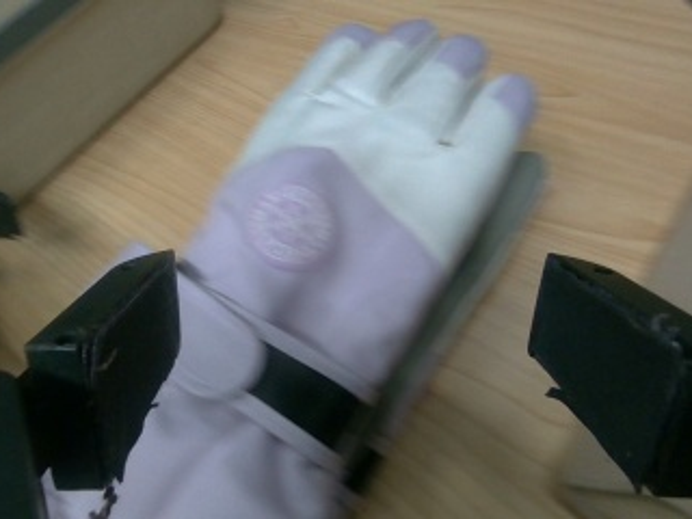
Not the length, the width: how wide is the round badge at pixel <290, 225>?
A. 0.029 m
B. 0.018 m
A
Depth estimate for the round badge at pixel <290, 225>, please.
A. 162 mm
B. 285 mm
A
